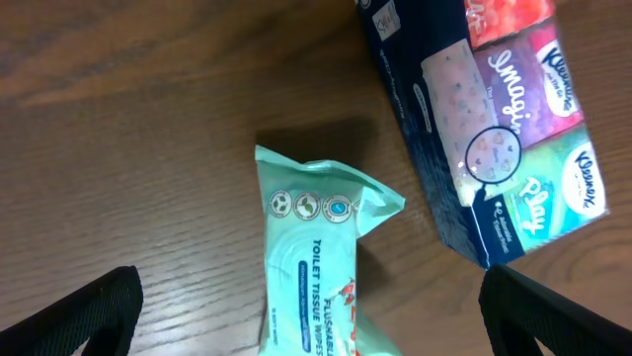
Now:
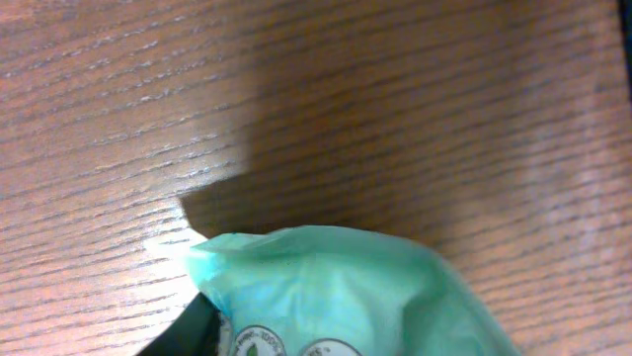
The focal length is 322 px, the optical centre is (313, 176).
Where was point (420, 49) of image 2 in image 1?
[310, 108]
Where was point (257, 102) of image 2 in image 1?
[240, 130]
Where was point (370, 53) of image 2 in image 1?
[290, 110]
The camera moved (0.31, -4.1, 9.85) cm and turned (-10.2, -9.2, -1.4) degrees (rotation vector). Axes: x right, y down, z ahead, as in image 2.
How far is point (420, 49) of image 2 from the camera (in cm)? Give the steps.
Same point in image 1: (310, 108)
Lens distortion: small
With the camera's turn undone = (310, 108) rotated by (10.2, 9.2, 1.4) degrees = (366, 44)
Shift in x = 366 - 420 = -54 px
Pixels from centre = 366 - 313 = 53 px
Depth = (focal length * move right - pixels from centre * move ahead) / shift = (322 * 0.31 - 53 * 9.85) / (-54) = (99.82 - 522.05) / (-54) = -422.23 / (-54) = 7.8 cm
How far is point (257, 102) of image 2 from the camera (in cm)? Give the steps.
Same point in image 1: (240, 130)
Lens distortion: small
With the camera's turn undone = (240, 130) rotated by (10.2, 9.2, 1.4) degrees = (293, 70)
Shift in x = 293 - 257 = 36 px
Pixels from centre = 293 - 313 = -20 px
Depth = (focal length * move right - pixels from centre * move ahead) / shift = (322 * 0.31 - (-20) * 9.85) / 36 = (99.82 - (-197)) / 36 = 296.82 / 36 = 8.2 cm
